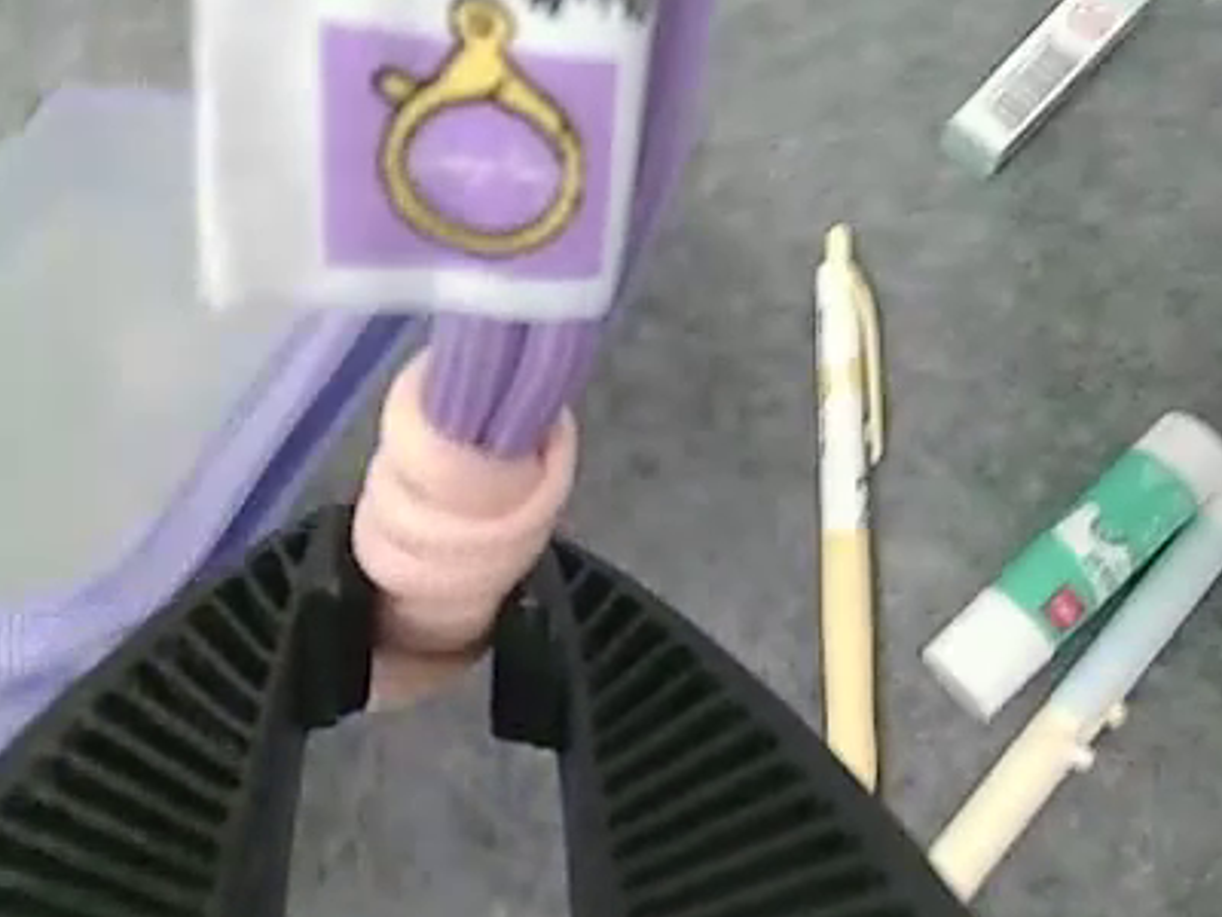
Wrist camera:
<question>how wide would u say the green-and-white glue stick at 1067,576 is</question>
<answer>I'd put it at 1.9 cm.</answer>
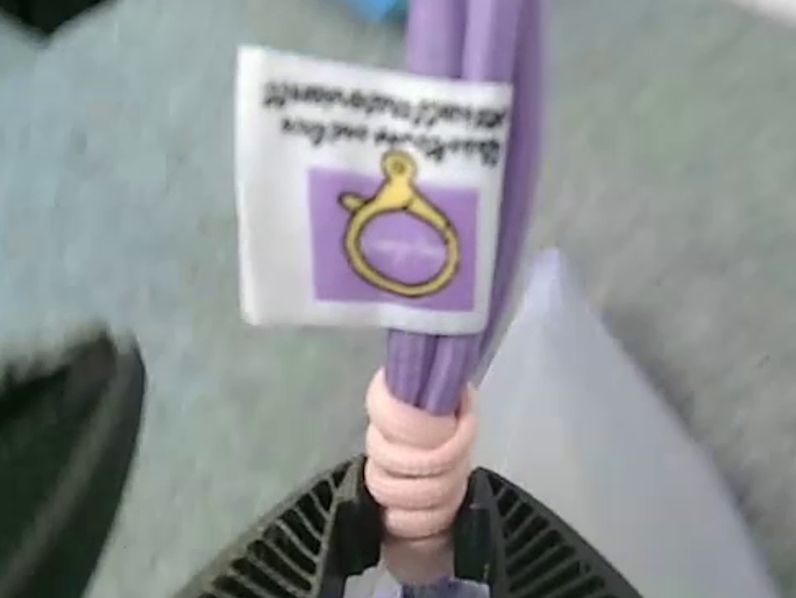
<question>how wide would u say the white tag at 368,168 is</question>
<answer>I'd put it at 2.9 cm.</answer>
